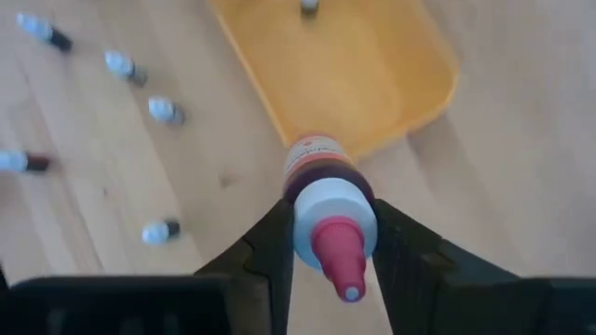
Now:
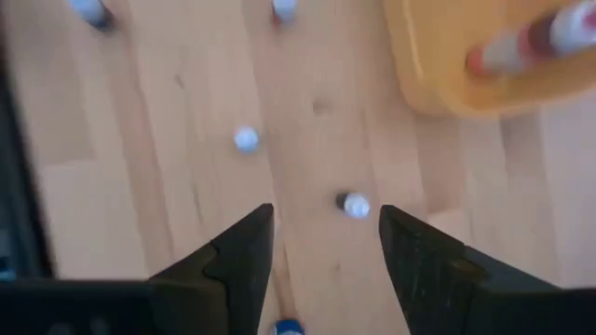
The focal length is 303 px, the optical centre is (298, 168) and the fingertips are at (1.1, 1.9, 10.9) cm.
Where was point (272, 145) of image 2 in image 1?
[191, 225]
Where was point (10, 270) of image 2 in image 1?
out of view
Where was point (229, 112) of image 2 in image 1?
[148, 206]
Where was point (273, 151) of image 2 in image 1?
[192, 230]
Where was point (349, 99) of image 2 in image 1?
[251, 164]
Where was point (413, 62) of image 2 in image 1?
[279, 126]
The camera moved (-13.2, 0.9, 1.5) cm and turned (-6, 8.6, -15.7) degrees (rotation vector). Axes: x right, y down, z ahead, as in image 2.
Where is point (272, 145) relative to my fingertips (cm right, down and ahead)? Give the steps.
Same point in image 1: (191, 225)
Lens distortion: small
Corrected for the turn = (191, 225) rotated by (6, -8.6, 15.7) degrees = (130, 157)
Disparity in x = 130 - 272 = -142 px
Pixels from centre = 130 - 298 = -168 px
Depth = (focal length * move right - pixels from centre * move ahead) / disparity = (303 * (-13.2) - (-168) * 1.5) / (-142) = (-3999.6 - (-252)) / (-142) = -3747.6 / (-142) = 26.4 cm
Right of the camera = (x - centre x) * depth / focal length = (272 - 298) * 26.4 / 303 = -2.3 cm
Down from the camera = (y - centre y) * depth / focal length = (145 - 168) * 26.4 / 303 = -2.0 cm
Offset = (right, down, depth) - fingertips = (-2.3, -2.0, 26.4) - (1.1, 1.9, 10.9) = (-3.4, -3.9, 15.5) cm
Between the fingers? no
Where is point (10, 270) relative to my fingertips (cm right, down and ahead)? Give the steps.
Same point in image 1: out of view, so can't triangulate
Depth by eye ≈ 22.5 cm
Right of the camera ≈ -21.7 cm
Down from the camera ≈ 7.7 cm
Offset = (right, down, depth) - fingertips = (-21.7, 7.7, 22.5) - (1.1, 1.9, 10.9) = (-22.8, 5.8, 11.6) cm
Between the fingers? no
